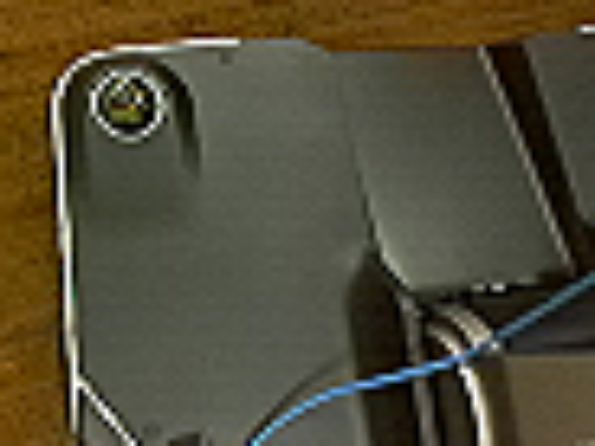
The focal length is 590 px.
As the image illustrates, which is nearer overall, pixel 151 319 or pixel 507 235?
pixel 151 319

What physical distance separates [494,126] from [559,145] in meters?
0.06

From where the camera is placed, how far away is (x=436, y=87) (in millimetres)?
550

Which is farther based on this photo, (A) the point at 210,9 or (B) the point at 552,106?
(A) the point at 210,9

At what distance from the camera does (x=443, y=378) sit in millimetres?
374

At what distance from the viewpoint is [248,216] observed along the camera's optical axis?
445mm

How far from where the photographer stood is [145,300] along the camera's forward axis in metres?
0.42

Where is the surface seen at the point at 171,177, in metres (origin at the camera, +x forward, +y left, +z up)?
(0.441, 0.095, 0.034)

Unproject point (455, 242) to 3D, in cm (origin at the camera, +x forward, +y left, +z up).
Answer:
(50.5, -13.6, -1.6)

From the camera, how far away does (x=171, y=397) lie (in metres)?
0.40

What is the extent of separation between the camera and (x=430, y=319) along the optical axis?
0.38m

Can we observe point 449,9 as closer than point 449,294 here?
No

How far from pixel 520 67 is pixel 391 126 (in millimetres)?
150

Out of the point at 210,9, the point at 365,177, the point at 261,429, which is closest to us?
the point at 261,429

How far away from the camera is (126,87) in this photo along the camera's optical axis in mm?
441

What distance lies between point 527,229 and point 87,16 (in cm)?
57.9

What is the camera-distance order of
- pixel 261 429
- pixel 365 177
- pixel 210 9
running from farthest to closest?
pixel 210 9, pixel 365 177, pixel 261 429

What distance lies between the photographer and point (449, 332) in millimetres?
369

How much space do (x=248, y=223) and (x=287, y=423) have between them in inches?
5.74

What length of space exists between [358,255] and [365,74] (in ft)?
0.60

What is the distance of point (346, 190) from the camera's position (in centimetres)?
46.3

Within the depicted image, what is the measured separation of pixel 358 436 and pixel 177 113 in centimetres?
27.1

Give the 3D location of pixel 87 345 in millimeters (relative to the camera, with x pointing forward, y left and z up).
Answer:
(401, 144, -84)
